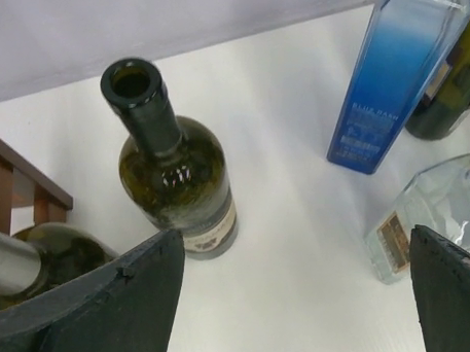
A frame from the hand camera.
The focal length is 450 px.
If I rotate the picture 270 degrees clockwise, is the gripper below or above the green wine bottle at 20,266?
Above.

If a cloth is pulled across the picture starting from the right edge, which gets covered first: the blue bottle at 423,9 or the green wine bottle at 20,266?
The blue bottle.

